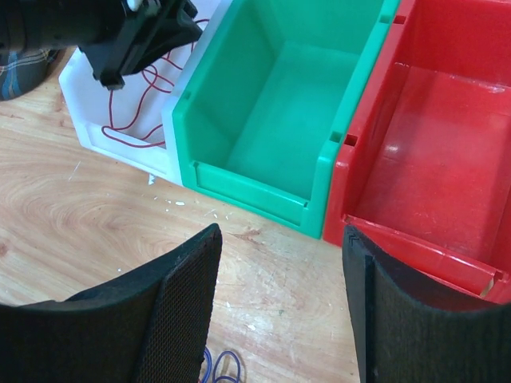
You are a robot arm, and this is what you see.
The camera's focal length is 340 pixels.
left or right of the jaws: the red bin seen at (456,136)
right
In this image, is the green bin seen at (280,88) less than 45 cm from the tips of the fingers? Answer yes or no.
yes
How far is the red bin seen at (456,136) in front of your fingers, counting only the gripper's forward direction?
approx. 12.3 cm
